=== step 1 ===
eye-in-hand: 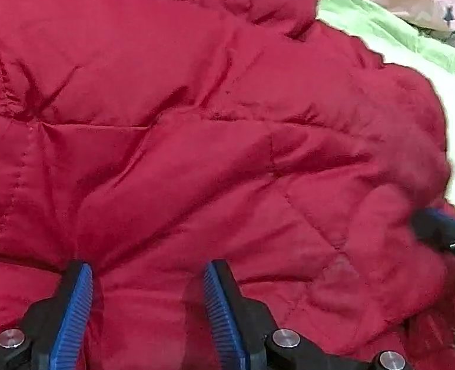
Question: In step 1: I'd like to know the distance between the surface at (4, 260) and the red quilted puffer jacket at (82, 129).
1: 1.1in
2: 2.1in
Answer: 2

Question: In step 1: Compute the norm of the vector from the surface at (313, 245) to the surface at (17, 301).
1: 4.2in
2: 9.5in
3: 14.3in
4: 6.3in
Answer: 1

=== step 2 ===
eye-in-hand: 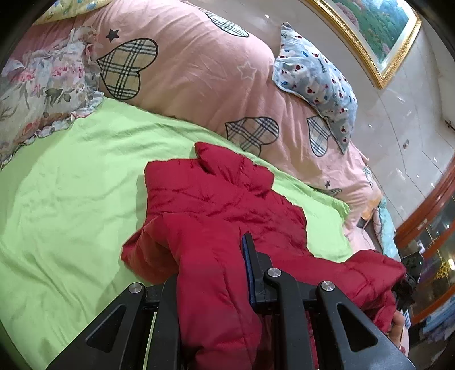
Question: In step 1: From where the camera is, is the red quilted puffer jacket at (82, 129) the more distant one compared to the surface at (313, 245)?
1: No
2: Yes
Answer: 1

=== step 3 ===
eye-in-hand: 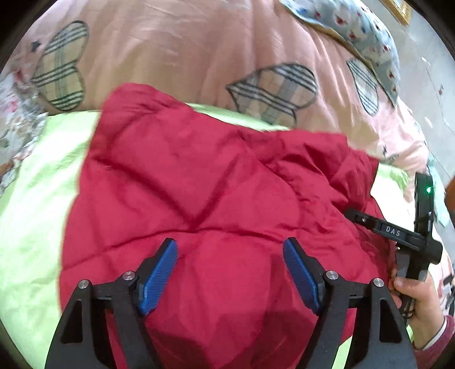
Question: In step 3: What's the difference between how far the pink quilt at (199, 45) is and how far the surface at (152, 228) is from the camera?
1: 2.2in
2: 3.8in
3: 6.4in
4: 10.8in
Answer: 1

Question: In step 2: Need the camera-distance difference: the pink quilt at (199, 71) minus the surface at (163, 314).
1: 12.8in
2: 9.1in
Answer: 1

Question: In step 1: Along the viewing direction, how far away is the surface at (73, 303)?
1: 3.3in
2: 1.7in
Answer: 1

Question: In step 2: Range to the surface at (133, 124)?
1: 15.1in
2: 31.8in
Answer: 1

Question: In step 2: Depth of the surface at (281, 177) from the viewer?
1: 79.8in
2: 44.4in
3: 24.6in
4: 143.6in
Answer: 3

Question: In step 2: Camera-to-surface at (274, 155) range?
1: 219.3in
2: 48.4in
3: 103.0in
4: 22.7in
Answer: 4

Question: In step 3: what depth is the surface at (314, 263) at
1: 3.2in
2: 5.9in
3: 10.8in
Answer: 1

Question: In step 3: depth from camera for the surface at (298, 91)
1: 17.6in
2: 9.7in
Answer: 2

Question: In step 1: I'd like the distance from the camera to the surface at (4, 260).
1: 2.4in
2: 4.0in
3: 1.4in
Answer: 2

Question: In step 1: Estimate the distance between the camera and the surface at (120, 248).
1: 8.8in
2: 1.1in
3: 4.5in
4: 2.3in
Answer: 3

